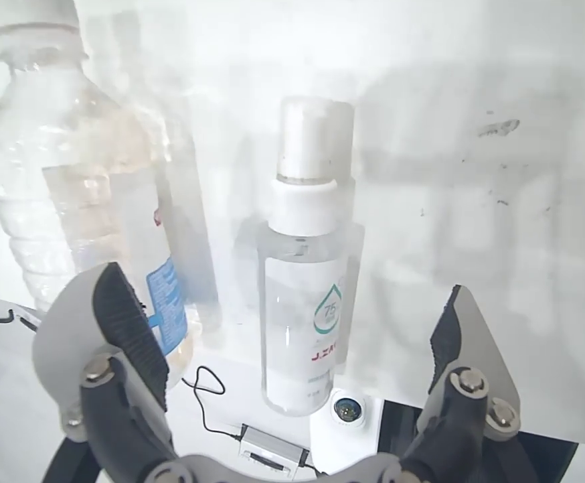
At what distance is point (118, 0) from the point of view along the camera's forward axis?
0.138 meters

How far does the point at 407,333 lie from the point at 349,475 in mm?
110

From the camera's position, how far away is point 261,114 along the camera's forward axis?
139 mm

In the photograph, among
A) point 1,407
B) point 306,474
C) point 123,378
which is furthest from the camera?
point 1,407

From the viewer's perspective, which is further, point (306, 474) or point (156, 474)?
point (306, 474)

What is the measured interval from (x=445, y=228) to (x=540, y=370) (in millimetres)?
87

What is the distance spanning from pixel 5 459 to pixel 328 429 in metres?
3.194

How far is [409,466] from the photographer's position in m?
0.060

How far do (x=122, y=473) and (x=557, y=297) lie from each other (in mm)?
164

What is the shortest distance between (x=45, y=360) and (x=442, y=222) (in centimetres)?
14.7

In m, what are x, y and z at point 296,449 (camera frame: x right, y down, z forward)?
(0.014, 0.796, 1.144)

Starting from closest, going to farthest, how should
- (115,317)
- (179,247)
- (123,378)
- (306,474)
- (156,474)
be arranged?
(156,474), (123,378), (115,317), (179,247), (306,474)

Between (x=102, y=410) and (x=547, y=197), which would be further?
(x=547, y=197)

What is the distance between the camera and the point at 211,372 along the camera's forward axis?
1.132 metres

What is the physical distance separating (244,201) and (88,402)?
0.107 metres

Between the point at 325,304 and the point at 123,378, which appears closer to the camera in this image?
the point at 123,378

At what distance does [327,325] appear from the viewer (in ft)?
0.433

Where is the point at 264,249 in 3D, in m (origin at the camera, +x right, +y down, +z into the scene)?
(-0.011, 0.003, 0.127)

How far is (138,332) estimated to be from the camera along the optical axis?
106mm

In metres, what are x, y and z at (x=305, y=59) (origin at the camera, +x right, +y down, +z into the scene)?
(0.005, -0.069, 0.126)

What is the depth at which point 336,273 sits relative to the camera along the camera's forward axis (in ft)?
0.407

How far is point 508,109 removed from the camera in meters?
0.112

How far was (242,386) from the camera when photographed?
1.112 metres
